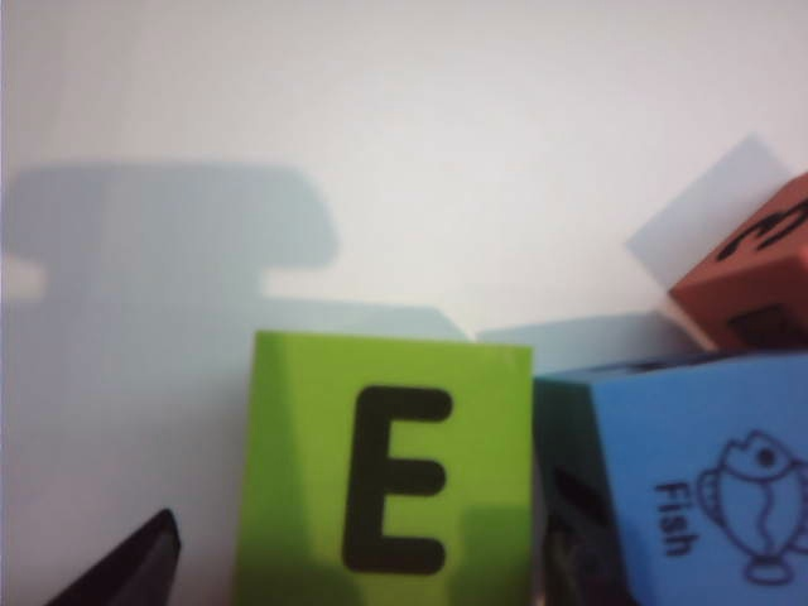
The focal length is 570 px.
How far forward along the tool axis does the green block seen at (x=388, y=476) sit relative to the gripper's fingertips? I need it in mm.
6 millimeters.
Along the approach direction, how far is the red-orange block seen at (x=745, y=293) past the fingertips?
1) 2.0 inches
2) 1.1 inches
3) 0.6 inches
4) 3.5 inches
1
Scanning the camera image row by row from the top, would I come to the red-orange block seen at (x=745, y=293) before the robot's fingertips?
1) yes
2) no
1
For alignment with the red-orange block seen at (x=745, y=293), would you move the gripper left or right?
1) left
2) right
2
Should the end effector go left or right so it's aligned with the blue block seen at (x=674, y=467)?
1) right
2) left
1
